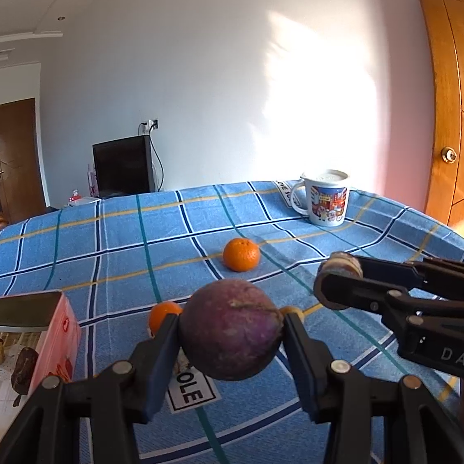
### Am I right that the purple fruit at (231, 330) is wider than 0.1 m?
no

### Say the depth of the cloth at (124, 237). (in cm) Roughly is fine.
Around 38 cm.

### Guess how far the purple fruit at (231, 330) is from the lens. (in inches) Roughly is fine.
4 in.

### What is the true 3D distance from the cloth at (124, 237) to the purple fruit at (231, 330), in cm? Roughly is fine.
I get 34 cm.

